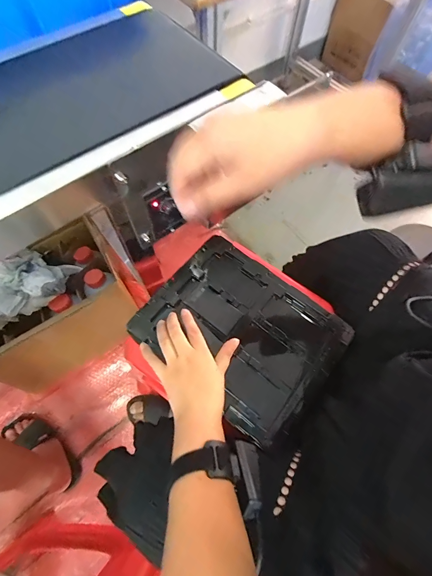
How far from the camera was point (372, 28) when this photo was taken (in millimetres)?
1436

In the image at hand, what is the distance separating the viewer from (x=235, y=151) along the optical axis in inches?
8.33

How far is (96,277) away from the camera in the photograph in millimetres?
768

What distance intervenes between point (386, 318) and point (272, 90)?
35.0 centimetres

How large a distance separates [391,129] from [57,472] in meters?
0.947

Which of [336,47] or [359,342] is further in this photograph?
[336,47]

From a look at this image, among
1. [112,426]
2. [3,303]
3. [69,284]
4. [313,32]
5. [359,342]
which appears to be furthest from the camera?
[313,32]

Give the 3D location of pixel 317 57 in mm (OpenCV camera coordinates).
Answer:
(546, -1238, 1610)

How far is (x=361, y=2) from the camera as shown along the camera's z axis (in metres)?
1.374

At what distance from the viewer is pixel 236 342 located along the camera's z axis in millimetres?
424

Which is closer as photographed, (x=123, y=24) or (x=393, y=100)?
(x=393, y=100)

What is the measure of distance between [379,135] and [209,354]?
299 millimetres

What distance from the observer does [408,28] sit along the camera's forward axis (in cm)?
122.3

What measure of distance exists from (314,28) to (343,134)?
5.846ft

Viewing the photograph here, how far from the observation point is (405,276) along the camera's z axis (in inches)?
18.00

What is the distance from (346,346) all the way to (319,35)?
176.1 cm

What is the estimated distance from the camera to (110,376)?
92.8cm

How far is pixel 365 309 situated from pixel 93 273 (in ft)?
2.067

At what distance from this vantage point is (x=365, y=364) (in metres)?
0.438

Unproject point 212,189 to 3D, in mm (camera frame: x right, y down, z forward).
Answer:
(-3, -77, 234)

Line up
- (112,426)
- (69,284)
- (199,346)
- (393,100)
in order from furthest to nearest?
(112,426) > (69,284) > (199,346) > (393,100)

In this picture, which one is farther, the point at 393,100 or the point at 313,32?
the point at 313,32

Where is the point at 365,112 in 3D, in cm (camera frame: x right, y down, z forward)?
(10.6, -12.5, 21.2)
